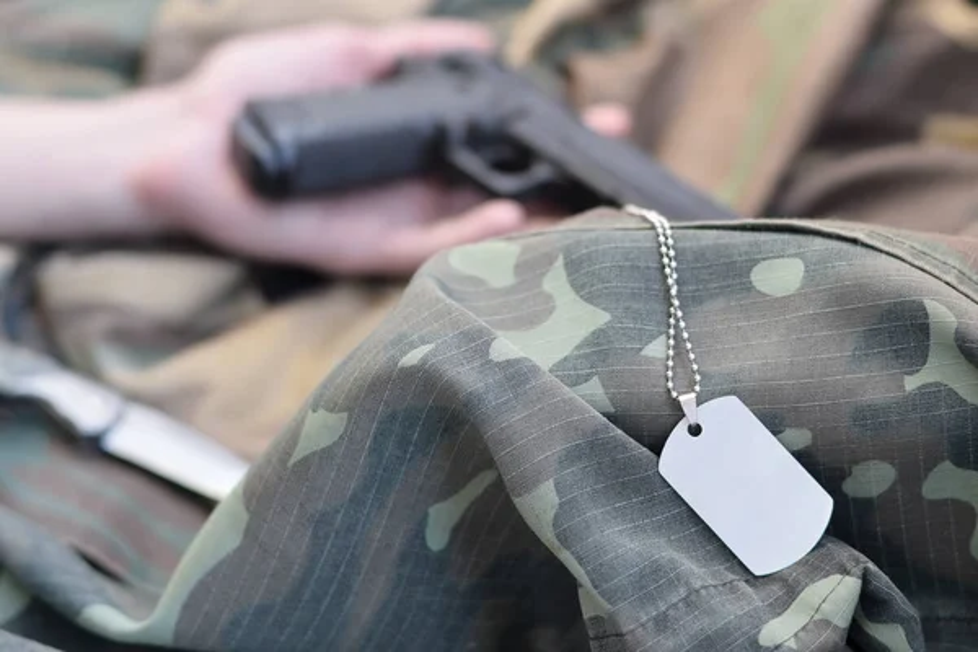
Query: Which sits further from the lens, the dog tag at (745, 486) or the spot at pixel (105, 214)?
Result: spot at pixel (105, 214)
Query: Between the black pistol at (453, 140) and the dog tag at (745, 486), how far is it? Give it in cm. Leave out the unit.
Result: 22.8
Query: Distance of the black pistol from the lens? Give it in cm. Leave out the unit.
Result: 60.0
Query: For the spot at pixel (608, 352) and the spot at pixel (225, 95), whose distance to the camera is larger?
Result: spot at pixel (225, 95)
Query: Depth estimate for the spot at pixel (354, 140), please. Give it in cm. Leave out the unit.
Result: 57.1
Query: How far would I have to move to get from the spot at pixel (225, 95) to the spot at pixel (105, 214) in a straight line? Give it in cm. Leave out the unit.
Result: 6.6
